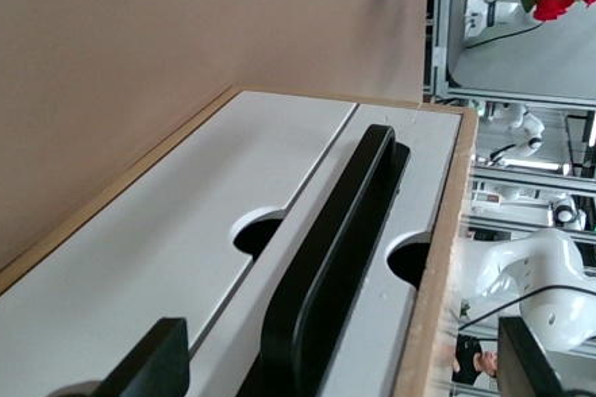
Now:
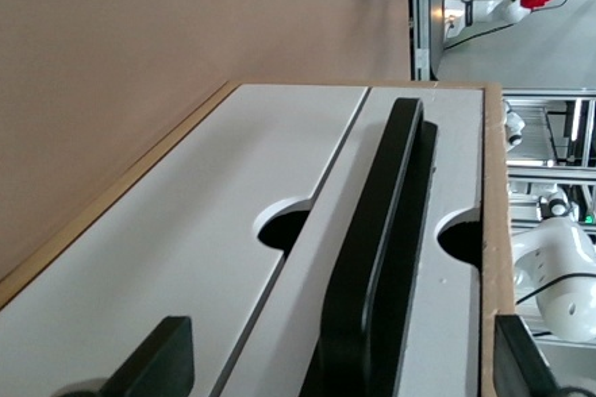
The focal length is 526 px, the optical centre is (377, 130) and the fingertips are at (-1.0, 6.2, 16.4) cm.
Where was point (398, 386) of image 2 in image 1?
[324, 384]
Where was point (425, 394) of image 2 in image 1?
[345, 393]
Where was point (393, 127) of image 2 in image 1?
[362, 152]
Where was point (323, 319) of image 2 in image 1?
[264, 323]
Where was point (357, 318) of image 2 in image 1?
[291, 325]
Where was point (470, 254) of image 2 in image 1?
[413, 274]
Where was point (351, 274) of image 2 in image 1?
[294, 286]
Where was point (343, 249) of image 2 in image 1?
[293, 262]
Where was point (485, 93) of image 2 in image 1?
[462, 119]
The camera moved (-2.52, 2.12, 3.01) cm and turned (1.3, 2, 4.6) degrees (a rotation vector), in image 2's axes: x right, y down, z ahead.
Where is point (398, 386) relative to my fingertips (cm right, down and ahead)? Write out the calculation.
Same point in image 1: (324, 384)
Lens distortion: small
Corrected for the turn = (324, 384) rotated by (-1.3, -2, -4.6) degrees = (326, 404)
Parallax in x = 326 - 398 = -72 px
Pixels from centre = 326 - 377 = -51 px
Depth = (focal length * move right - pixels from centre * move ahead) / parallax = (526 * (-2.52) - (-51) * 3.01) / (-72) = (-1325.52 - (-153.51)) / (-72) = -1172.01 / (-72) = 16.3 cm
Right of the camera = (x - centre x) * depth / focal length = (398 - 377) * 16.3 / 526 = 0.7 cm
Down from the camera = (y - centre y) * depth / focal length = (386 - 130) * 16.3 / 526 = 7.9 cm
From the fingertips = (right, down, depth) - fingertips = (0.7, 7.9, 16.3) - (-1.0, 6.2, 16.4) = (1.7, 1.7, -0.1) cm
Would closing now pinch that exact spot? no
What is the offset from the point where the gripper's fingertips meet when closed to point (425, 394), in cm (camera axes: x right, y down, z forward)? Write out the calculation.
Same point in image 1: (345, 393)
Lens distortion: small
Corrected for the turn = (345, 393) rotated by (-1.3, -2, -4.6) degrees = (348, 411)
Parallax in x = 348 - 425 = -77 px
Pixels from centre = 348 - 377 = -29 px
Depth = (focal length * move right - pixels from centre * move ahead) / parallax = (526 * (-2.52) - (-29) * 3.01) / (-77) = (-1325.52 - (-87.29)) / (-77) = -1238.23 / (-77) = 16.1 cm
Right of the camera = (x - centre x) * depth / focal length = (425 - 377) * 16.1 / 526 = 1.5 cm
Down from the camera = (y - centre y) * depth / focal length = (394 - 130) * 16.1 / 526 = 8.1 cm
From the fingertips = (right, down, depth) - fingertips = (1.5, 8.1, 16.1) - (-1.0, 6.2, 16.4) = (2.5, 1.9, -0.3) cm
Would closing now pinch that exact spot? no
